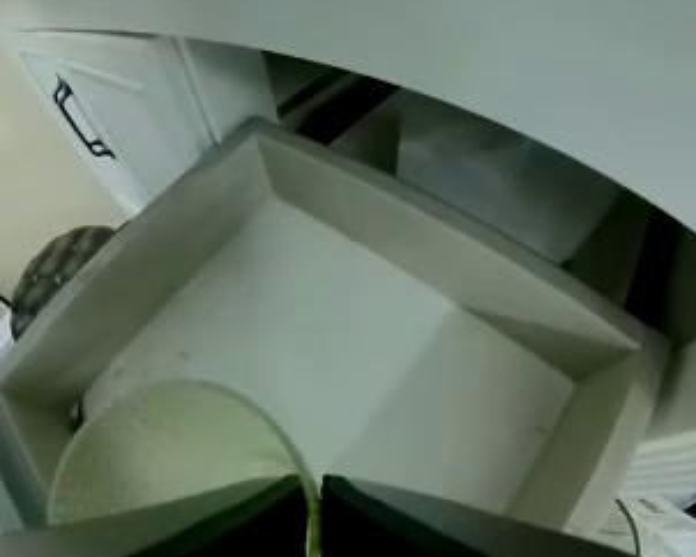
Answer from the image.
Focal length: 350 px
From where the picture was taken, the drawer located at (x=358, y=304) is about 195 mm away.
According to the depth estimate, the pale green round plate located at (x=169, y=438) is 115 mm from the camera.
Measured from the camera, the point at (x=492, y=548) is 59 mm away.
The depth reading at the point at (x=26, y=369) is 138 mm.
